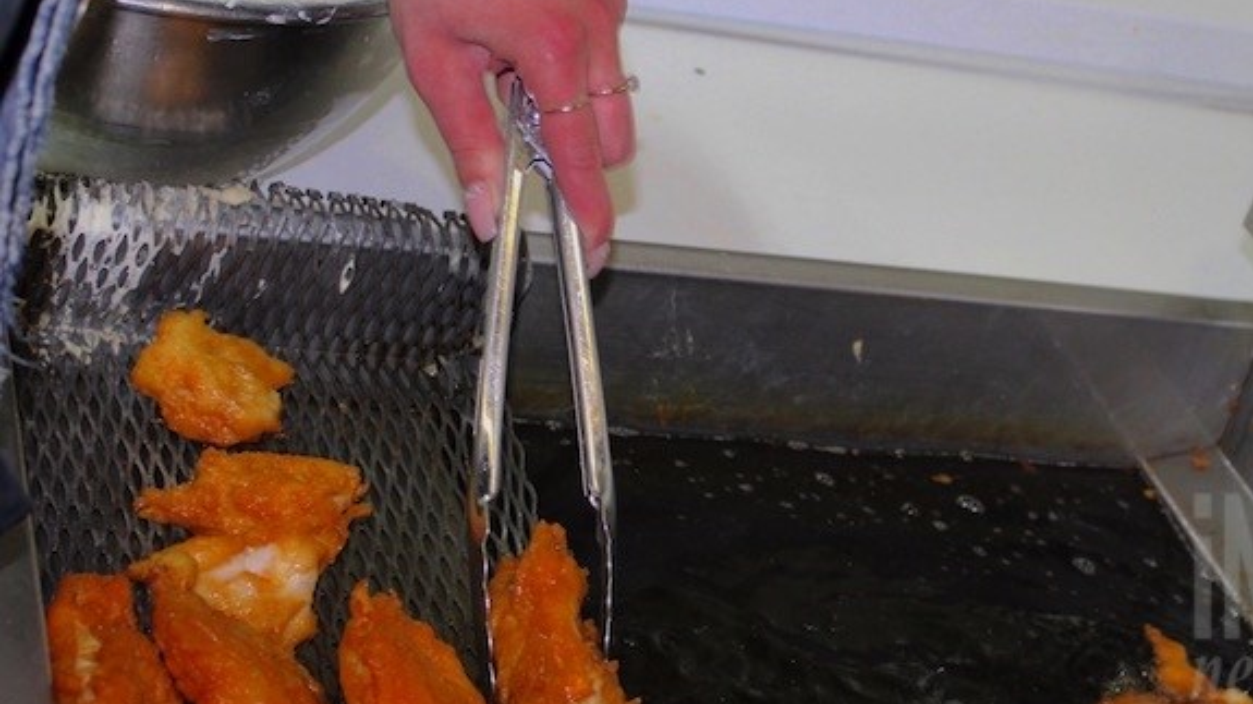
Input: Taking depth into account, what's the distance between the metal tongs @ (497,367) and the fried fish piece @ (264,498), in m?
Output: 0.12
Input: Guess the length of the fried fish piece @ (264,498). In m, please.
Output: 0.10
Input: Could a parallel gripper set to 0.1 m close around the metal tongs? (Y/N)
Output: Y
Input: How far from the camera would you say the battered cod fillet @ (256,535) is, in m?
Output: 1.22
